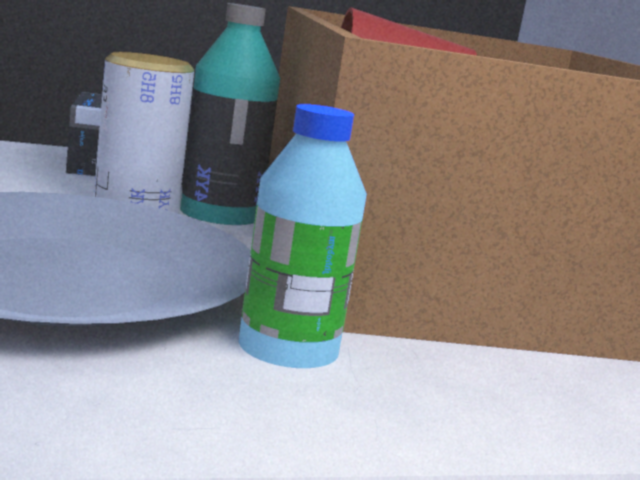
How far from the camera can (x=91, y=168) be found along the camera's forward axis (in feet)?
2.581

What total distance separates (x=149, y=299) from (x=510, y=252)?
0.704 feet

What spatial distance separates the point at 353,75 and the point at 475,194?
100 millimetres

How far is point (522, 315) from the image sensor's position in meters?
0.534

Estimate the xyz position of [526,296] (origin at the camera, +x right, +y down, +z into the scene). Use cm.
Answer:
(12.5, 3.4, 53.0)

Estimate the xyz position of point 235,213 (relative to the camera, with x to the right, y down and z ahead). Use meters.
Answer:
(-0.068, -0.021, 0.706)

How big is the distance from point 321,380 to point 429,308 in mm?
100

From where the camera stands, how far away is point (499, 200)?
0.510 m

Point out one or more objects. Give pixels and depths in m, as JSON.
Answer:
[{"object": "bottle", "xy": [304, 245], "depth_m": 0.446}]

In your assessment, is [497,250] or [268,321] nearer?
[268,321]

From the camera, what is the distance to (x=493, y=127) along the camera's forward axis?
19.56 inches

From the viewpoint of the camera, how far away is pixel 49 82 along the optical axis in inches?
43.35

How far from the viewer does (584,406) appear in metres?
0.475

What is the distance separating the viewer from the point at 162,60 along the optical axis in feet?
2.184

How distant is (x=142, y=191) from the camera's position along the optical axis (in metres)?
0.661

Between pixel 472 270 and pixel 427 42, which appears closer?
pixel 472 270

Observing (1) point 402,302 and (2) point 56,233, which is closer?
(1) point 402,302
